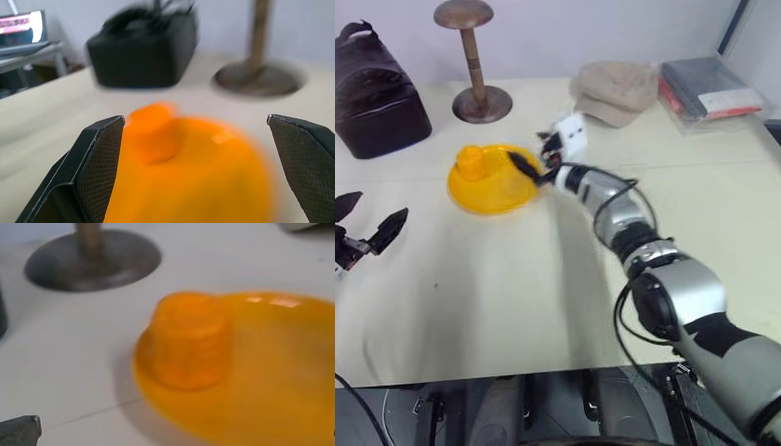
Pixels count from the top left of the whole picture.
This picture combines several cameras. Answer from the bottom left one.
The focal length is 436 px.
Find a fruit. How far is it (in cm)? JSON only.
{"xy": [191, 337], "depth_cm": 28.4}
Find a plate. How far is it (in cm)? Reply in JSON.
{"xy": [315, 379], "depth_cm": 30.8}
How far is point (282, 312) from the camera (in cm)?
37.0
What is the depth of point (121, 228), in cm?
57.4
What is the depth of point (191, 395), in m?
0.301
